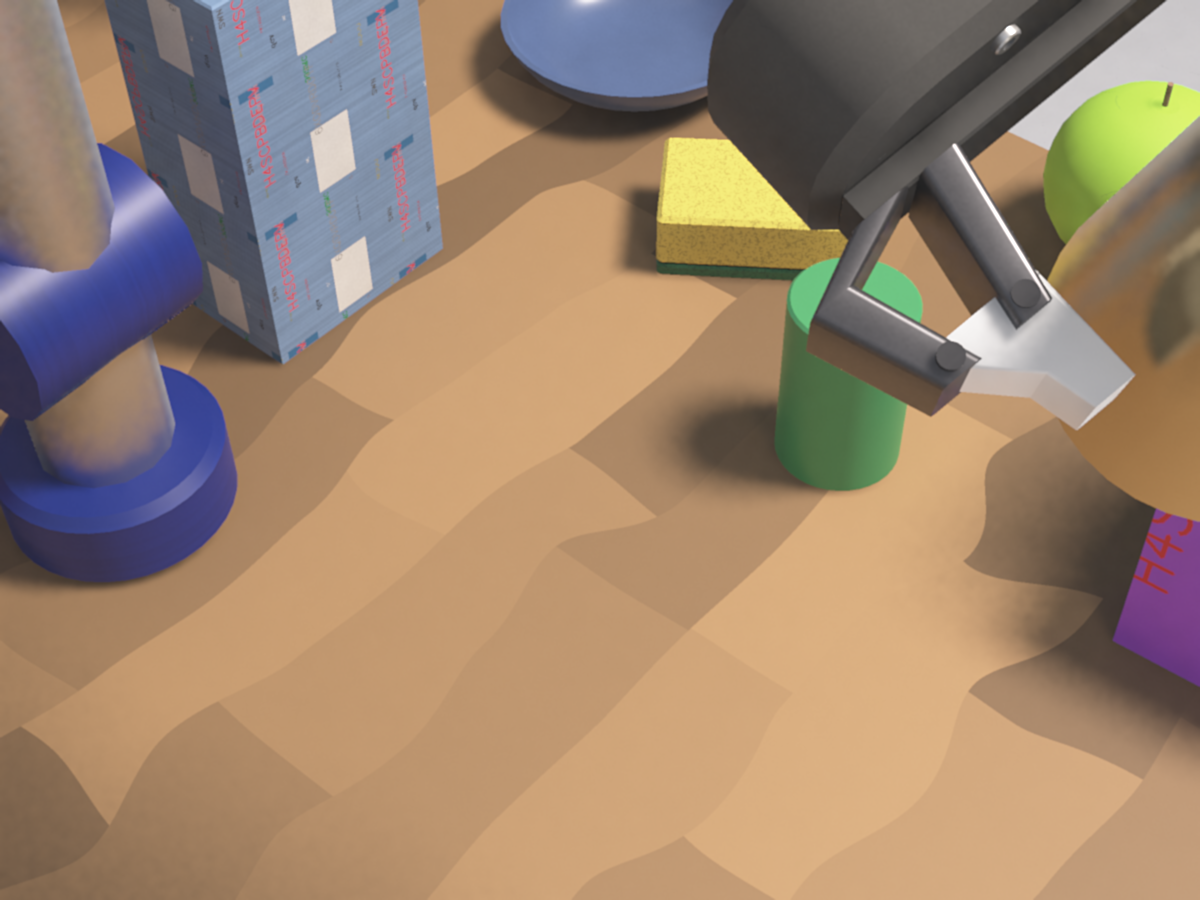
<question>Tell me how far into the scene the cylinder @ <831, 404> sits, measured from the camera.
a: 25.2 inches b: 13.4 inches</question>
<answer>a</answer>
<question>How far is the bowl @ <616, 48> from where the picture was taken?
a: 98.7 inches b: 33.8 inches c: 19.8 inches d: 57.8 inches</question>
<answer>b</answer>
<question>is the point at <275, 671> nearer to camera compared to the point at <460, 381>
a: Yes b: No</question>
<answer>a</answer>
